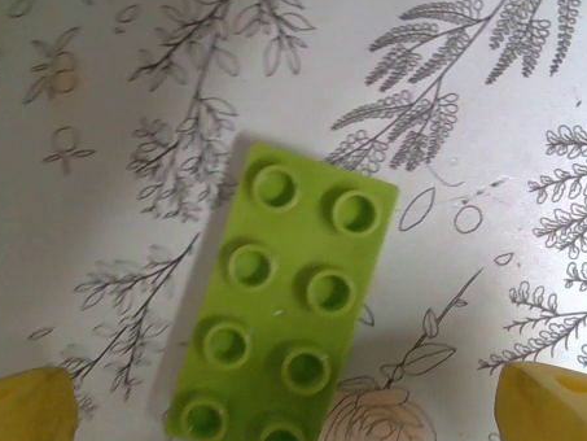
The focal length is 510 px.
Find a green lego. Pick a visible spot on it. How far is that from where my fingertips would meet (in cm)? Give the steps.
Where the fingertips would meet: pixel (284, 388), depth ≈ 9.4 cm
Green lego: pixel (306, 227), depth ≈ 10.2 cm
Forward = object depth - fingertip depth = 10.2 - 9.4 = 0.8 cm
Right of the fingertips ≈ 0.4 cm
Down from the fingertips ≈ -2.9 cm
Total distance = √(forward² + right² + down²) = √(0.8² + 0.4² + (-2.9)²) = 3.0 cm
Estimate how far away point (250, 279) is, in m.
0.101
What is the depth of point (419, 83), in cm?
10.9
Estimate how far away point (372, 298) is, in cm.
11.1
